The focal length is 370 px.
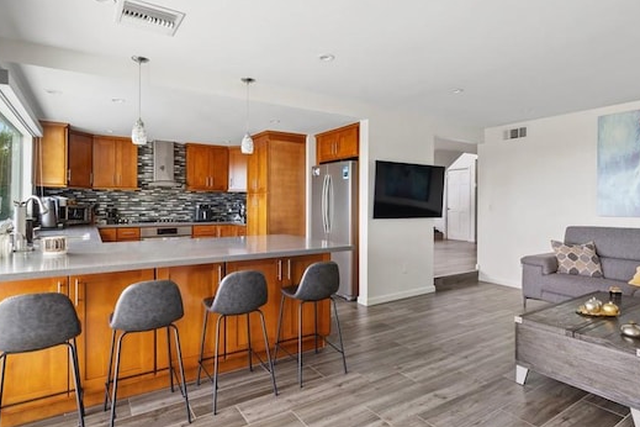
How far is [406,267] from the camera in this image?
5005mm

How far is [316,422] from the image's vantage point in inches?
86.4

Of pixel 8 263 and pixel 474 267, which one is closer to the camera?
pixel 8 263

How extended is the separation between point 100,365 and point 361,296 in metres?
3.04

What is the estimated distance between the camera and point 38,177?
191 inches

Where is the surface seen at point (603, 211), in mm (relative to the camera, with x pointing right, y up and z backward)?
(3484, 23, -4556)

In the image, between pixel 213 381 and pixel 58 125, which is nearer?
pixel 213 381

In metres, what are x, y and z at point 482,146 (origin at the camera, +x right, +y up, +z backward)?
(2.61, 1.08, -5.93)

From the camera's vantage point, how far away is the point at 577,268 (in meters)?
4.22

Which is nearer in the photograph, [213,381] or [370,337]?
[213,381]

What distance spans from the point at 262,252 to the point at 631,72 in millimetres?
3642

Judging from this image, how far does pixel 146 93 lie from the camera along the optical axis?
3494 millimetres

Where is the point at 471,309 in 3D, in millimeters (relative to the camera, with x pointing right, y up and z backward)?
(1838, -1158, -4497)

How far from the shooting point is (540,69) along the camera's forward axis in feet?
10.8

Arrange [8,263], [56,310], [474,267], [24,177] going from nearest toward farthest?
[56,310], [8,263], [24,177], [474,267]

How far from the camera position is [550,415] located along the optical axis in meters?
2.28

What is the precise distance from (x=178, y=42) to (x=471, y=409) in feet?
10.6

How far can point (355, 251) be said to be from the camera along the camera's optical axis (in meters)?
4.94

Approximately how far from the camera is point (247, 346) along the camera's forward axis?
2887 mm

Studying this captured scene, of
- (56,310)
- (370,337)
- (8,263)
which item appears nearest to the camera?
(56,310)

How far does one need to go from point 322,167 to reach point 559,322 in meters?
3.48

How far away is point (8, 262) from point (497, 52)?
12.1 ft

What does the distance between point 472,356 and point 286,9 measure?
302cm
